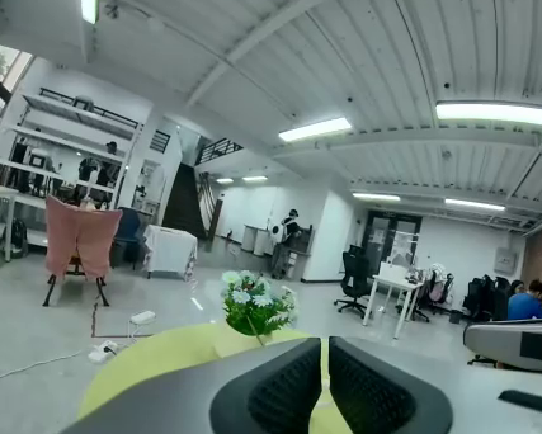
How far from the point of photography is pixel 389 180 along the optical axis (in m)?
4.22

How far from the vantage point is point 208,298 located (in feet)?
8.17

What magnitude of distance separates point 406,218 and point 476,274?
8.495 feet

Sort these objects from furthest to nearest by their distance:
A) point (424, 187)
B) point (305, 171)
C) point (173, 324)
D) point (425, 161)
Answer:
point (305, 171), point (424, 187), point (425, 161), point (173, 324)

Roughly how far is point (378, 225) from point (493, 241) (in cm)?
342.8

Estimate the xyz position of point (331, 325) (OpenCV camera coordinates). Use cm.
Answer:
(79.4, 151.6, 231.5)

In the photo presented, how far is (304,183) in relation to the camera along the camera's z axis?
5263mm

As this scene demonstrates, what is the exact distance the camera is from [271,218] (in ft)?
18.78

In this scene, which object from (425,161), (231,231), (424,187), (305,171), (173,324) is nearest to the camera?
(173,324)

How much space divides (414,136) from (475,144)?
87.5 centimetres

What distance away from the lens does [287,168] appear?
5092mm

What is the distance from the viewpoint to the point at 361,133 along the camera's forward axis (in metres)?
2.95

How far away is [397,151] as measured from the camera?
2.98 metres

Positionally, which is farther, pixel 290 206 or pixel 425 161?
pixel 290 206

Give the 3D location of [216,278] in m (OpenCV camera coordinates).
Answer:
(-1.023, 1.090, 3.464)

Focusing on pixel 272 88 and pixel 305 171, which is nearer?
pixel 272 88

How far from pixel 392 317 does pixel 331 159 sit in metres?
3.73

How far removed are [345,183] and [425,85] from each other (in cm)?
363.9

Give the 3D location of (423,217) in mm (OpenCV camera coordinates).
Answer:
(4239, -107, 4352)

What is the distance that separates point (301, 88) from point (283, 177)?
3.32 m

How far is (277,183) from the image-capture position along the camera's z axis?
5.83m

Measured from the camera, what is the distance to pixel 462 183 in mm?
2765

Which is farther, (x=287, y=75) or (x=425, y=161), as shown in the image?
(x=425, y=161)
